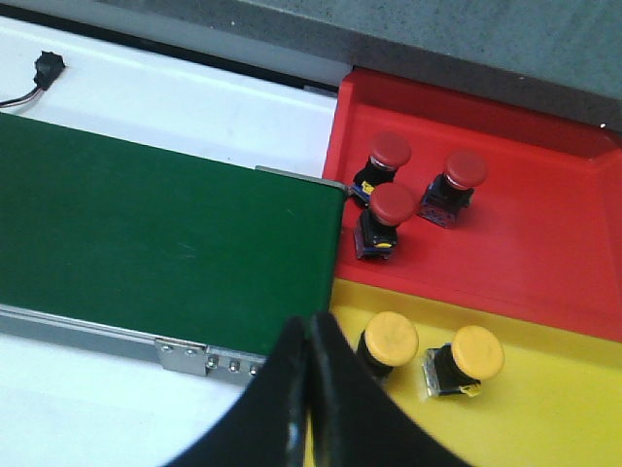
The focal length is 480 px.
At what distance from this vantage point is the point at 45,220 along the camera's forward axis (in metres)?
0.34

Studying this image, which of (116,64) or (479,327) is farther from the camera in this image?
(116,64)

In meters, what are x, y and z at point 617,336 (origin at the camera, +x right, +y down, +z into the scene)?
(0.260, 0.096, 0.405)

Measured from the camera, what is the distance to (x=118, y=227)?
0.34m

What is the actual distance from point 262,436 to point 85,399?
33.7cm

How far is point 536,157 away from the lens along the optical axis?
0.55 meters

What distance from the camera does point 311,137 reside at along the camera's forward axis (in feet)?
1.68

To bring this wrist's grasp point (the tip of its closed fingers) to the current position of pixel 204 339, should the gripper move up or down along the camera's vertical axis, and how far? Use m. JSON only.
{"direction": "down", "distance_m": 0.045}

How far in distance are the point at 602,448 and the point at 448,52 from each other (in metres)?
0.37

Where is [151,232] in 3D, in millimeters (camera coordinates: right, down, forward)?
(-114, 7, 348)

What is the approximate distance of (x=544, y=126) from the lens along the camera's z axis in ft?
1.73

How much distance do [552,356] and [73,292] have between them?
1.269 feet

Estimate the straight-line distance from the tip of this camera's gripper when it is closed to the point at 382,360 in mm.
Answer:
221

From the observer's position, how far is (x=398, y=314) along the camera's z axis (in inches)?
13.26

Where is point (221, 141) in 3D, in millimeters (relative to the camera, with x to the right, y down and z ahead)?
(-89, -83, 491)

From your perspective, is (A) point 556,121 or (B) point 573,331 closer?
(B) point 573,331

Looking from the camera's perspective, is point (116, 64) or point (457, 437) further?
point (116, 64)

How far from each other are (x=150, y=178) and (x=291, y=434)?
0.33 m

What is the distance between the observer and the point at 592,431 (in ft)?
1.28

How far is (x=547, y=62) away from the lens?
19.10 inches

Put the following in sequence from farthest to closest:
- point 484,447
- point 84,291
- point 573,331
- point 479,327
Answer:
point 573,331 → point 484,447 → point 479,327 → point 84,291

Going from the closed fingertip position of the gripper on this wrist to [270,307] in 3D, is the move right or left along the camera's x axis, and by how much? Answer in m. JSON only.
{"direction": "left", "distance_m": 0.029}

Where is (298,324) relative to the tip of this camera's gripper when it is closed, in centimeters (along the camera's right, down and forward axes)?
(-0.5, -0.8, -0.6)

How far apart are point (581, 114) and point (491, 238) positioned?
0.538 ft

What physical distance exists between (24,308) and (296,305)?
0.17 metres

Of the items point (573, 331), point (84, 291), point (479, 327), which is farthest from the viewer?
point (573, 331)

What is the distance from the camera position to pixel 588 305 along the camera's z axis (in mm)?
453
